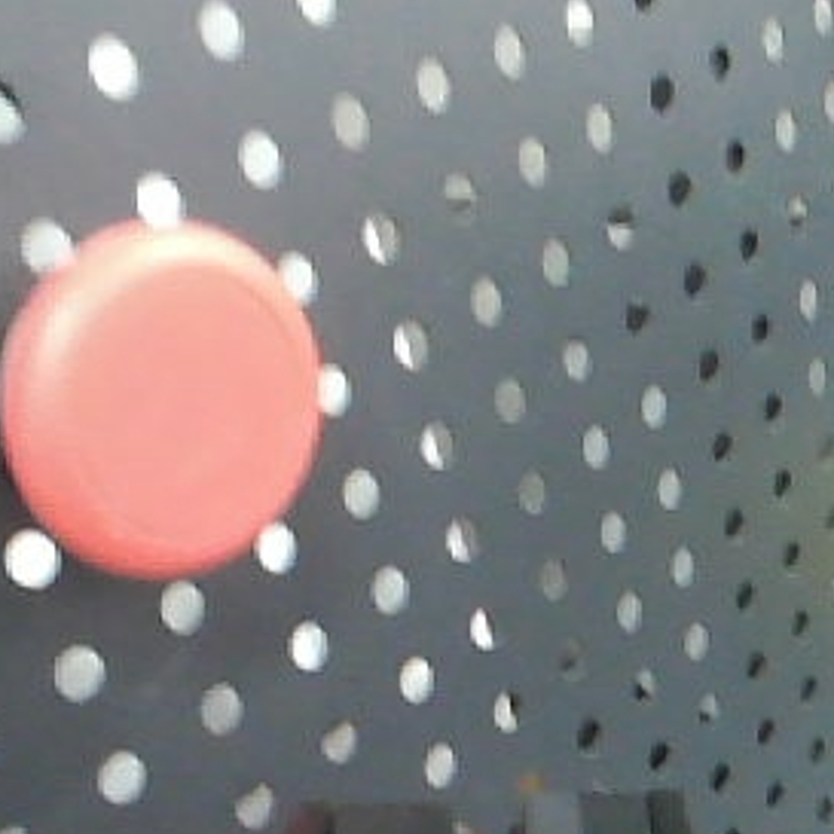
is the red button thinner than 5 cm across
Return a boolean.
true
